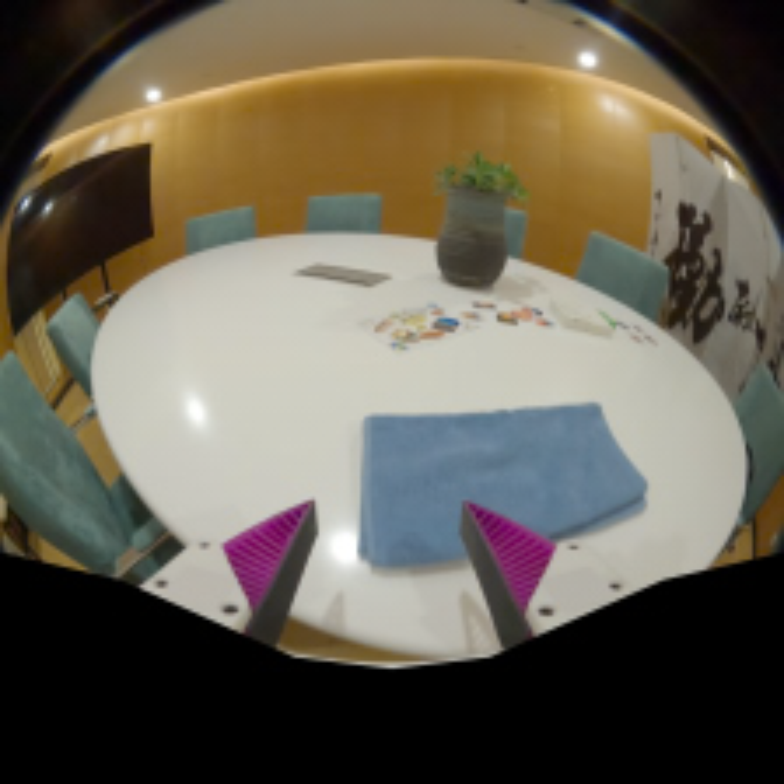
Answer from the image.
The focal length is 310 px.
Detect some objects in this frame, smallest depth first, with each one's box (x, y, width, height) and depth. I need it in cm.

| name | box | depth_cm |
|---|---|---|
| blue towel | [360, 402, 288, 165] | 30.6 |
| dark gray vase | [438, 189, 70, 98] | 70.0 |
| green potted plant | [434, 150, 94, 137] | 70.0 |
| teal chair | [578, 231, 90, 91] | 101.9 |
| teal chair | [504, 206, 24, 53] | 138.5 |
| teal chair | [186, 206, 70, 50] | 156.6 |
| teal chair | [304, 192, 78, 42] | 166.3 |

